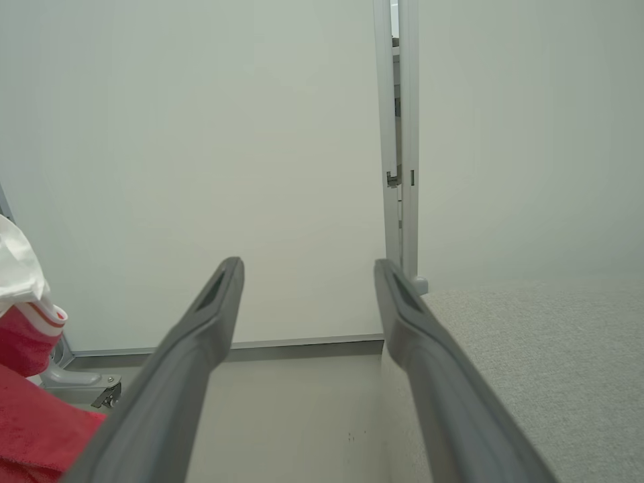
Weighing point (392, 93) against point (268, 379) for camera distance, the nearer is point (392, 93).
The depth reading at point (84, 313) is 35 inches.
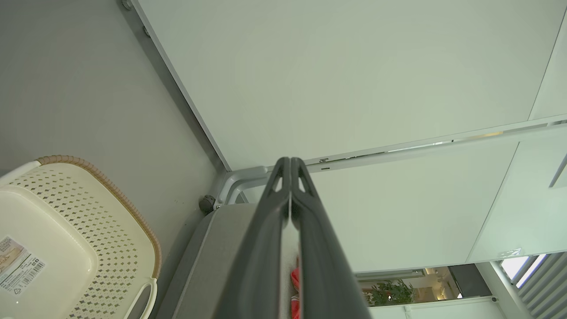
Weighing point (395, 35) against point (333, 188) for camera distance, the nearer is point (395, 35).
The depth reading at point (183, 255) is 25 inches.
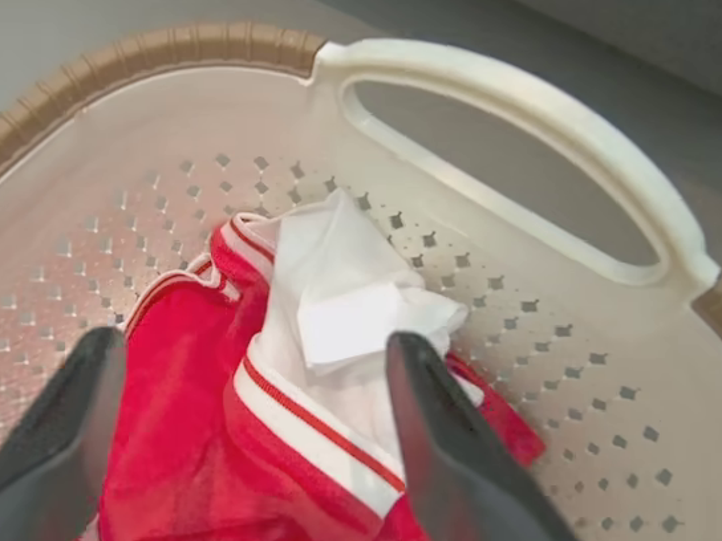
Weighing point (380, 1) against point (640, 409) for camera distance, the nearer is point (640, 409).
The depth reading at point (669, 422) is 8 inches.
